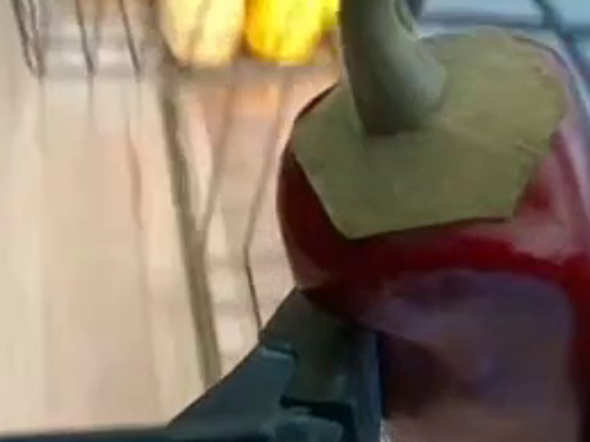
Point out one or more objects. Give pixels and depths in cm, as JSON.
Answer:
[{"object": "red chili pepper", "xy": [459, 249], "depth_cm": 7.4}]

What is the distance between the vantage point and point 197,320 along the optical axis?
39.6cm

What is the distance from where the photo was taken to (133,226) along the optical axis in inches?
16.59

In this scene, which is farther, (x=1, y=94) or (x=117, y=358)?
(x=1, y=94)

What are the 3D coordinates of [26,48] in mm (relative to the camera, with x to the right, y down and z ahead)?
(-165, -108, 479)

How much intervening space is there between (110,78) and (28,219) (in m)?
0.117

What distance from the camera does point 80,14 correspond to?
1.665 ft

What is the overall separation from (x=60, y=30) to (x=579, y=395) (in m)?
0.472

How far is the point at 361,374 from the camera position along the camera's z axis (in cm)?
7.2

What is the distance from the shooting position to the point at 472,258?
0.074 metres

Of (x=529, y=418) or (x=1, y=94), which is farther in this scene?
(x=1, y=94)

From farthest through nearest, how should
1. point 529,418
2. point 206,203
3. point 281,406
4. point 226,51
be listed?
point 226,51, point 206,203, point 529,418, point 281,406

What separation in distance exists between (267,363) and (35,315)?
330 millimetres

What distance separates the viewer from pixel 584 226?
74 millimetres

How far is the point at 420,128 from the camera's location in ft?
0.266

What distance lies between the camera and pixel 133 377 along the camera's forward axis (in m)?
0.372

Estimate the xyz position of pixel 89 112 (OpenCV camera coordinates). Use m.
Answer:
(-0.121, -0.066, 0.461)
